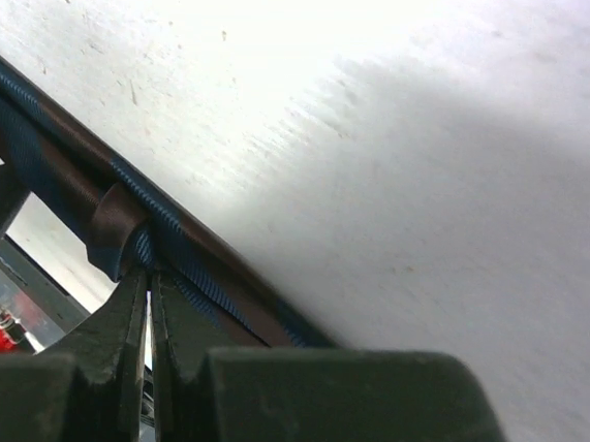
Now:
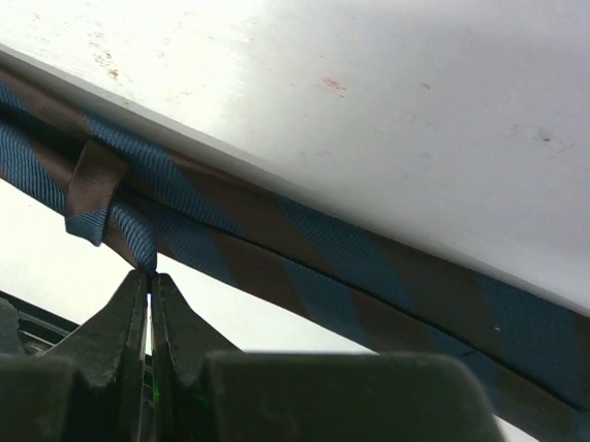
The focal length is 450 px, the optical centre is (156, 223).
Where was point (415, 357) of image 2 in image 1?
on the gripper
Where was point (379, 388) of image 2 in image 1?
on the gripper
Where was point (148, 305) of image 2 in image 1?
on the gripper
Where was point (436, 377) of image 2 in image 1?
on the gripper
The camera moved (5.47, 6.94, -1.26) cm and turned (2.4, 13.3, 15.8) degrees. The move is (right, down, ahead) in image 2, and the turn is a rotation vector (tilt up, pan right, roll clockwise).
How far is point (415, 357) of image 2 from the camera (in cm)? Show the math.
Match in image 1: it moves with the camera, so can't triangulate
Depth ~ 3.4 cm
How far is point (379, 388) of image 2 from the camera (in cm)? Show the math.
Match in image 1: it moves with the camera, so can't triangulate
Depth ~ 3.2 cm
